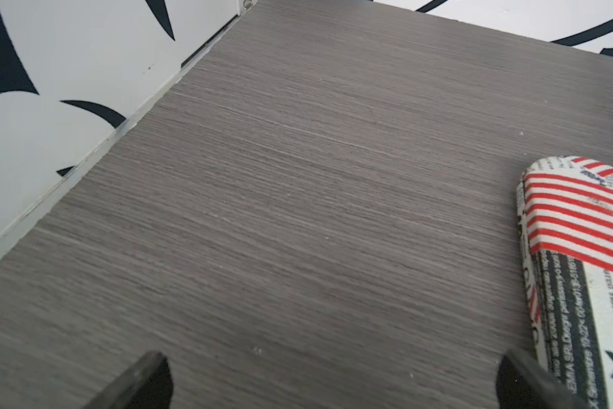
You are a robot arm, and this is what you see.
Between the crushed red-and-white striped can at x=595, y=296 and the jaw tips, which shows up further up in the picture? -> The crushed red-and-white striped can at x=595, y=296
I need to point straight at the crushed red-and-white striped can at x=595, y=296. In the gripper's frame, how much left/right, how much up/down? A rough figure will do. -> Right 0.12 meters / down 0.03 meters
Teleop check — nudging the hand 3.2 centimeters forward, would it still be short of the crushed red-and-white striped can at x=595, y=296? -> Yes
